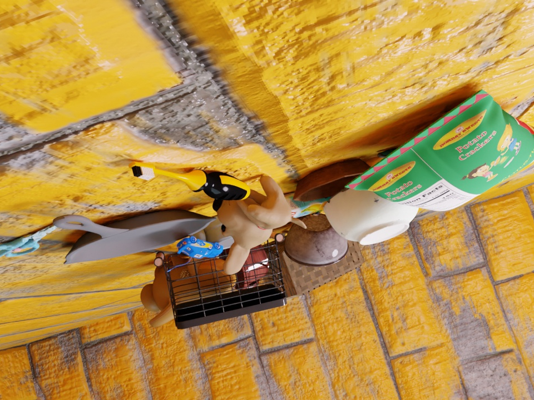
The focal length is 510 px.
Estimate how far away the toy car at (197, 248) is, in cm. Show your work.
Endpoints: (177, 243), (220, 253)
Real span ≈ 6.9 cm
Apparent span = √((220 − 177)² + (253 − 243)²) = 44 px
Distance = focal length × real span / apparent span = 510 × 6.9 / 44 = 80.0 cm
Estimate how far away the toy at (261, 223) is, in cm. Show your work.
Endpoints: (224, 271), (301, 220)
Real span ≈ 12.3 cm
Apparent span = √((301 − 224)² + (271 − 220)²) = 92 px
Distance = focal length × real span / apparent span = 510 × 12.3 / 92 = 68.2 cm
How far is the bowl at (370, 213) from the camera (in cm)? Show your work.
Endpoints: (325, 204), (405, 231)
Real span ≈ 13.2 cm
Apparent span = √((405 − 325)² + (231 − 204)²) = 84 px
Distance = focal length × real span / apparent span = 510 × 13.2 / 84 = 80.1 cm
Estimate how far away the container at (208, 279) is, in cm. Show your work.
Endpoints: (150, 296), (282, 271)
Real span ≈ 26.2 cm
Apparent span = √((282 − 150)² + (296 − 271)²) = 134 px
Distance = focal length × real span / apparent span = 510 × 26.2 / 134 = 99.7 cm
